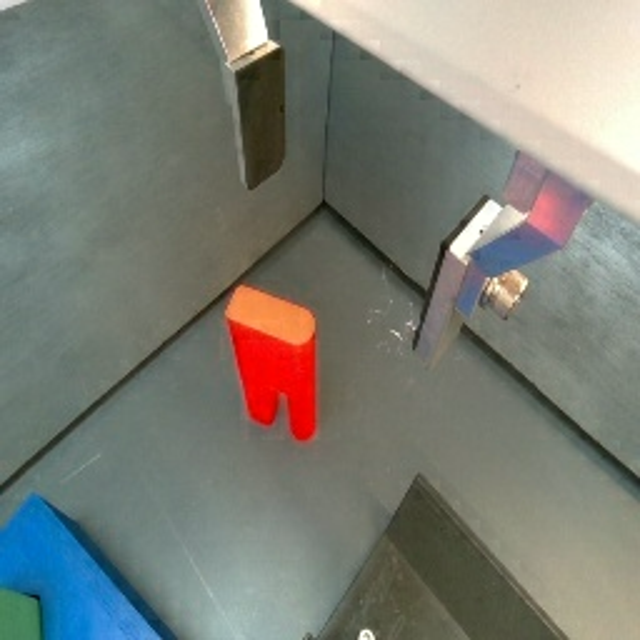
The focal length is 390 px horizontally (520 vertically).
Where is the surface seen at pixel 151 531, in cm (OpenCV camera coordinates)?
(-11.2, 10.9, 27.0)

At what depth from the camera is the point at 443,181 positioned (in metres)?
0.342

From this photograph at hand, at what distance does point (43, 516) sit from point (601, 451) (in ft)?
1.251

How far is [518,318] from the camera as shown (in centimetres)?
31.1

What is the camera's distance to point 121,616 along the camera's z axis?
203 millimetres

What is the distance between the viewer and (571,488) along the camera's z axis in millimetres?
281

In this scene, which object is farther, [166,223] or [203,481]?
[166,223]

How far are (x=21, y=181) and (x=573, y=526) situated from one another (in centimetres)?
42.9

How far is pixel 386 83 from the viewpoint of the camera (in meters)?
0.369

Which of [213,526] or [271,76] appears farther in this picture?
[213,526]

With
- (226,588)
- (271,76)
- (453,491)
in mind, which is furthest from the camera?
(453,491)

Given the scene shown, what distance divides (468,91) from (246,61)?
82mm

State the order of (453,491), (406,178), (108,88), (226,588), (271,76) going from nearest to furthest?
(271,76), (226,588), (453,491), (108,88), (406,178)

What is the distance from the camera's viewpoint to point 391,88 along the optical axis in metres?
0.367

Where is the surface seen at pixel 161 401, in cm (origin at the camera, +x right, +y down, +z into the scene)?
(-12.2, 4.7, 31.4)

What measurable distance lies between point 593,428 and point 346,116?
29.7cm

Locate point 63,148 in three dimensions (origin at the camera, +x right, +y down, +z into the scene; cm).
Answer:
(-18.5, -9.7, 28.8)

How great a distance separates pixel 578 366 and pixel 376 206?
195 millimetres

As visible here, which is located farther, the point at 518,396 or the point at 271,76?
the point at 518,396

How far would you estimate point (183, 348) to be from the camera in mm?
337

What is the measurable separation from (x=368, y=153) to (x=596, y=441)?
26.5 centimetres

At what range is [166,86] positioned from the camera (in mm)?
322

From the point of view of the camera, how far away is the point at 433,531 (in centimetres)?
24.3
